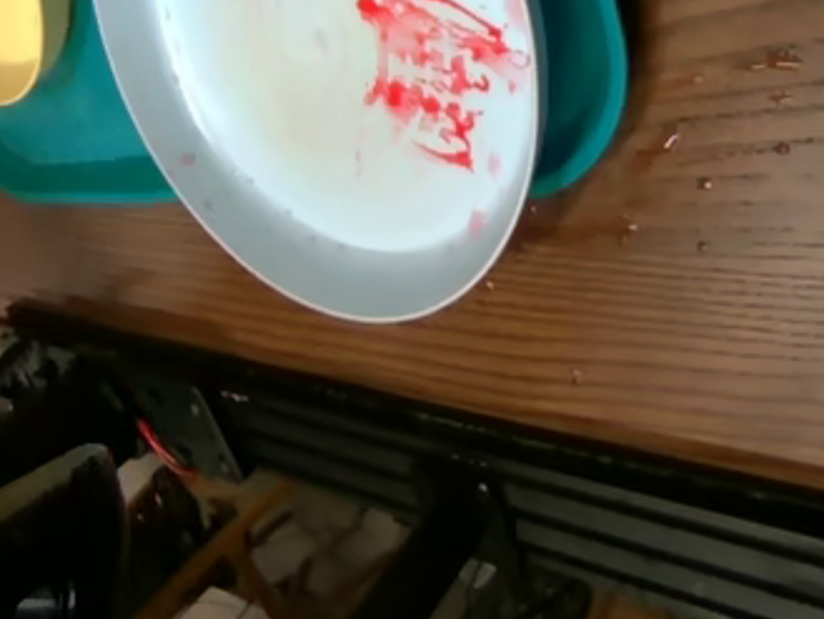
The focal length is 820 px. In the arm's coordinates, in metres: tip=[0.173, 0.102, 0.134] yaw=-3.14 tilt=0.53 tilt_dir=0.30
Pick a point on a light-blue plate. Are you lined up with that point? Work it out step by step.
Light-blue plate: at (316, 21)
Where the gripper would land: (799, 58)
Gap right in the picture ≈ -0.152 m
Gap up in the picture ≈ -0.017 m (as if seen from straight overhead; perspective puts the point's pixel above the landing spot)
Picture right, in the arm's axes = (cos(yaw), sin(yaw)) = (cos(-3.14), sin(-3.14)) = (-1.000, -0.002)
Picture up, in the arm's axes = (-sin(yaw), cos(yaw)) = (0.002, -1.000)
Move = gap right × picture right + gap up × picture up = -0.152 × (-1.000, -0.002) + (-0.017) × (0.002, -1.000) = (0.152, 0.017) m
Goal = tip + move = (0.173, 0.102) + (0.152, 0.017) = (0.325, 0.119) m
Length of the move = √(0.152² + 0.017²) = 0.153 m
Lined up (within 0.02 m)? 0.153 ≥ 0.02, so no
